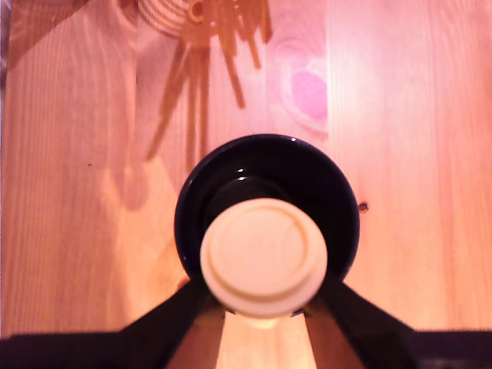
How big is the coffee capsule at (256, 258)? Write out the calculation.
True span ≈ 3.5 cm
Opposite edges: (200, 258), (327, 258)
Span in pixels = 327 − 200 = 127 px
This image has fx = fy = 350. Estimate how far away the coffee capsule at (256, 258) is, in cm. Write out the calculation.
Distance from the camera = focal length × true span / span in pixels = 350 × 3.5 / 127 = 9.6 cm
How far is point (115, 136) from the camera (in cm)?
24.9
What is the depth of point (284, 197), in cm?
20.8
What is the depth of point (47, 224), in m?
0.24
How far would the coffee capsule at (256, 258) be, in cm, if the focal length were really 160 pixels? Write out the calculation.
Distance from the camera = focal length × true span / span in pixels = 160 × 3.5 / 127 = 4.4 cm
